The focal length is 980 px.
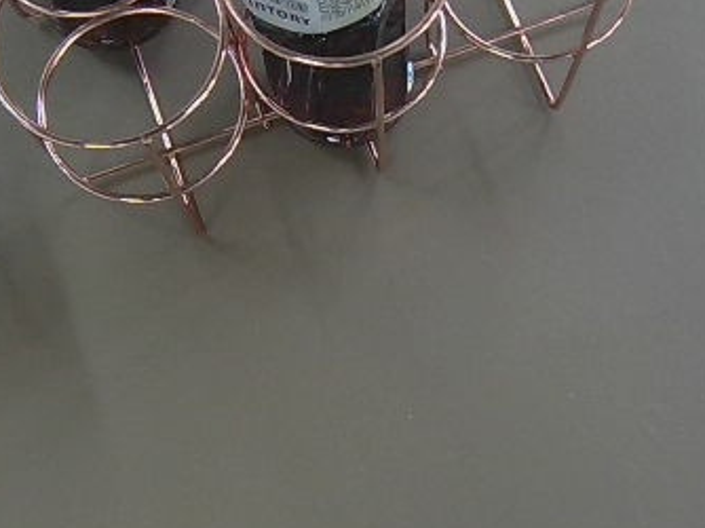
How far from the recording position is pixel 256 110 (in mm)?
474

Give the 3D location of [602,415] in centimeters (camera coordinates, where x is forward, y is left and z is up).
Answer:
(43.5, -11.3, -6.8)

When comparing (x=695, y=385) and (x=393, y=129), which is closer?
(x=695, y=385)

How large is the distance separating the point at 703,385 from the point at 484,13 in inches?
8.19

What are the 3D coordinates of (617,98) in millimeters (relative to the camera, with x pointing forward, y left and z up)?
(475, -128, 80)

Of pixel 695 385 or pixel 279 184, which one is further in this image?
pixel 279 184

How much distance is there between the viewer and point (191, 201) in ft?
1.524

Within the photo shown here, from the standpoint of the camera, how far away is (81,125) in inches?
18.88

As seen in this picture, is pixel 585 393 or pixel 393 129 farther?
pixel 393 129

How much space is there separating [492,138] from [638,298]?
0.103 metres

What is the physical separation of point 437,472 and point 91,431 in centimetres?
15.6

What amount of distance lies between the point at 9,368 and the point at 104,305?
0.051 meters

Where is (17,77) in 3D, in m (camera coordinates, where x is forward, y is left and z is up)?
(0.486, 0.163, 0.091)

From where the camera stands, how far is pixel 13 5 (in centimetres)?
49.0

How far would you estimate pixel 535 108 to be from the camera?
47.5 cm

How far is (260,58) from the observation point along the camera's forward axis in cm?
44.7

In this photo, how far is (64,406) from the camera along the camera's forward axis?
1.456 ft

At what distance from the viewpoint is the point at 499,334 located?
1.464 feet

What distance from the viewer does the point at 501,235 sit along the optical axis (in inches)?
18.05

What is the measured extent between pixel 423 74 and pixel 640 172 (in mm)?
114

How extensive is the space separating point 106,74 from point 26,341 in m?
0.135
